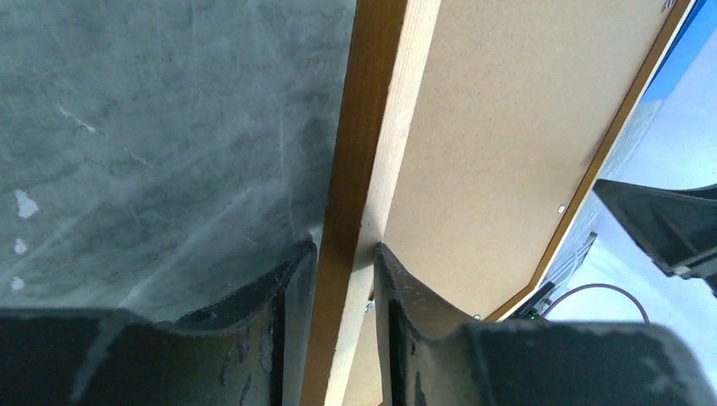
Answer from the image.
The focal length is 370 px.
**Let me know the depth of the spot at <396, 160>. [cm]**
13 cm

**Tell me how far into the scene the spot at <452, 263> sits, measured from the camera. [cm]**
25 cm

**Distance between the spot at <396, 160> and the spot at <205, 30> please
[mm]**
73 mm

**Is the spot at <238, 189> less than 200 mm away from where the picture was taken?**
yes

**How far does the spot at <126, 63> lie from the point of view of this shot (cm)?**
8 cm

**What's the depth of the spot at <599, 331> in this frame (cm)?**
3 cm

